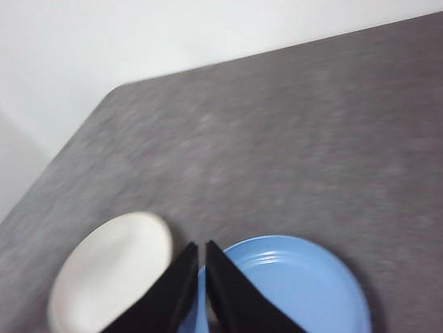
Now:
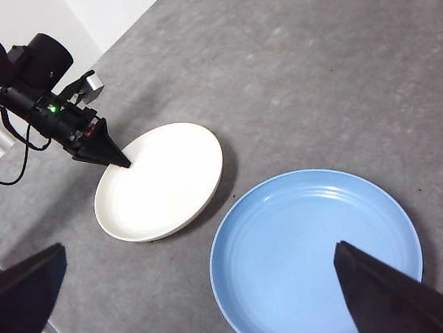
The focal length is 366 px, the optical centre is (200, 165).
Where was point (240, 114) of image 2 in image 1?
[184, 197]
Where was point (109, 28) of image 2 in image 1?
[55, 135]
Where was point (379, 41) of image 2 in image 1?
[290, 114]
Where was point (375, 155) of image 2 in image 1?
[308, 213]
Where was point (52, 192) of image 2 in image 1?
[6, 312]
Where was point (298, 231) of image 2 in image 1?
hidden
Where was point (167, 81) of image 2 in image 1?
[114, 178]
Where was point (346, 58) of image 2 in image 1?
[267, 132]
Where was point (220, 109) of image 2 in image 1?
[166, 195]
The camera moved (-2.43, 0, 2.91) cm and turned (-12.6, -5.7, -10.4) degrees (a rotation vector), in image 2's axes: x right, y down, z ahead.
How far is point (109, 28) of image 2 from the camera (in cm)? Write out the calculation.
In image 1: (55, 135)
Lens distortion: small
With the camera's turn undone = (55, 135) rotated by (12.6, 5.7, 10.4) degrees = (105, 31)
Shift in x = 105 − 109 = -4 px, too small to triangulate
Depth ≈ 136.2 cm
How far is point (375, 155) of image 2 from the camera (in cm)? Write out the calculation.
In image 1: (308, 213)
Lens distortion: small
With the camera's turn undone = (308, 213) rotated by (12.6, 5.7, 10.4) degrees = (344, 155)
Shift in x = 344 − 375 = -31 px
Pixels from centre = 344 − 200 = 144 px
Depth = (focal length × move right − pixels from centre × move ahead) ÷ shift = (366 × (-2.43) − 144 × 2.91) ÷ (-31) = (-889.38 − 419.04) ÷ (-31) = -1308.42 ÷ (-31) = 42.2 cm
